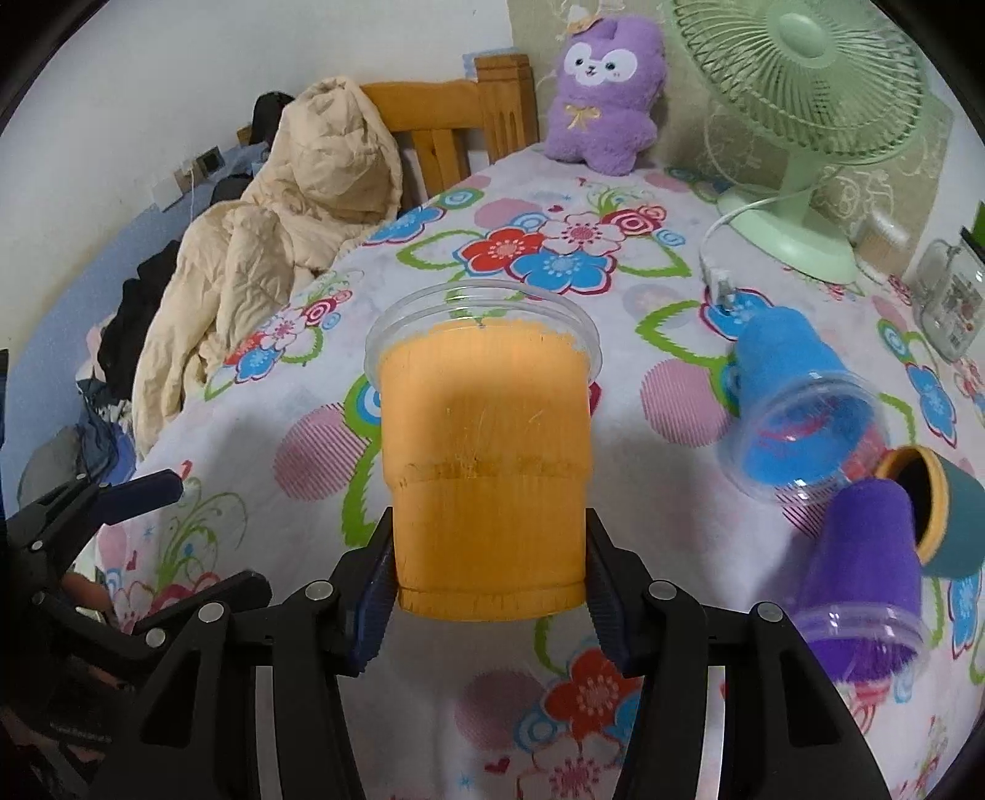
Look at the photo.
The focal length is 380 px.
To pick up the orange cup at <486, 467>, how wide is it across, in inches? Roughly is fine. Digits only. 2
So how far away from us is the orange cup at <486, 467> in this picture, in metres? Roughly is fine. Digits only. 0.09
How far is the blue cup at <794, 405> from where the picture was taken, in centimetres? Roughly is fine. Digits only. 11
